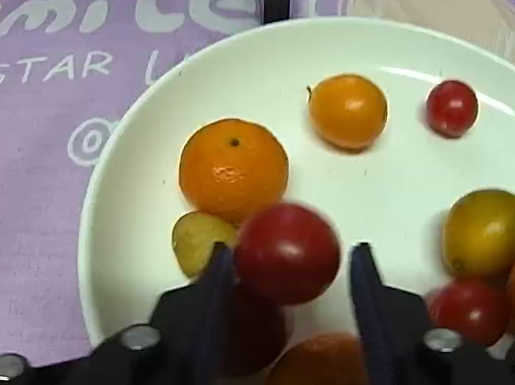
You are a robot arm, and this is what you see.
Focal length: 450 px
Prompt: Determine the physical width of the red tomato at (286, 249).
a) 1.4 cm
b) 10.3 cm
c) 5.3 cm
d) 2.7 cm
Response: d

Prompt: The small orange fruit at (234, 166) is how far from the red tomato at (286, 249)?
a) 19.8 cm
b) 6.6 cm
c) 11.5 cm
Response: b

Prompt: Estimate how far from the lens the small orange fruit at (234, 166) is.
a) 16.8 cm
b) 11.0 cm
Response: a

